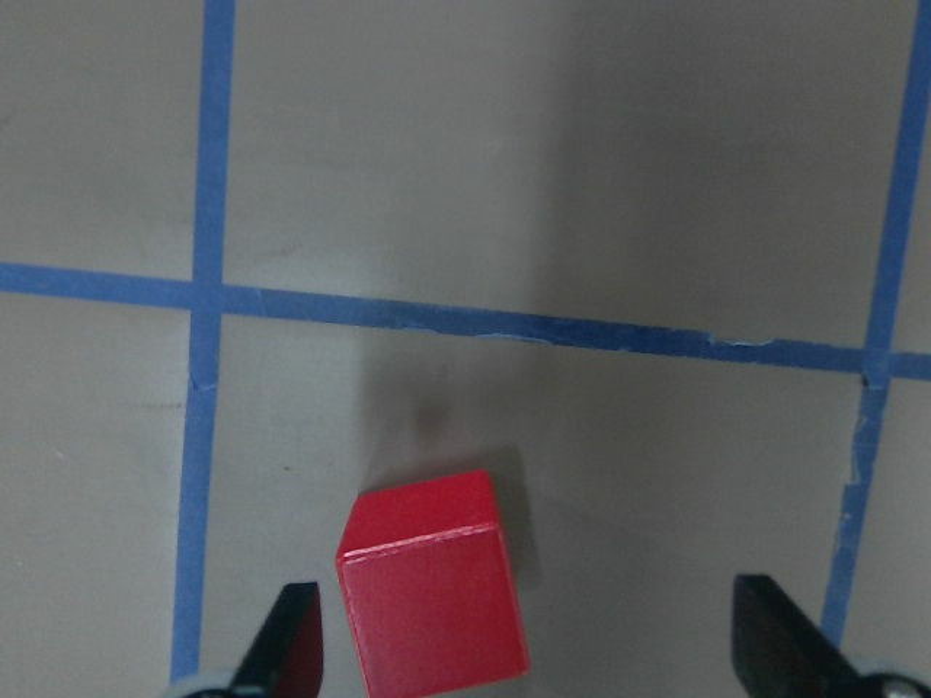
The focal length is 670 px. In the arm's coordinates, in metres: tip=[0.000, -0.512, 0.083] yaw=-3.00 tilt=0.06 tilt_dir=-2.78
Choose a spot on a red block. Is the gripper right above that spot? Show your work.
Red block: at (422, 559)
Going straight down, the gripper lands at: (506, 537)
Offset right in the image ≈ -0.025 m
Offset up in the image ≈ -0.006 m
Image right, in the arm's axes = (cos(yaw), sin(yaw)) = (cos(-3.00), sin(-3.00)) = (-0.990, -0.141)
Image up, in the arm's axes = (-sin(yaw), cos(yaw)) = (0.141, -0.990)
Move = offset right × image right + offset up × image up = -0.025 × (-0.990, -0.141) + (-0.006) × (0.141, -0.990) = (0.024, 0.009) m
New position = tip + move = (0.000, -0.512) + (0.024, 0.009) = (0.024, -0.503) m
Distance to move = √(0.024² + 0.009²) = 0.026 m
Lined up (within 0.02 m)? 0.026 ≥ 0.02, so no
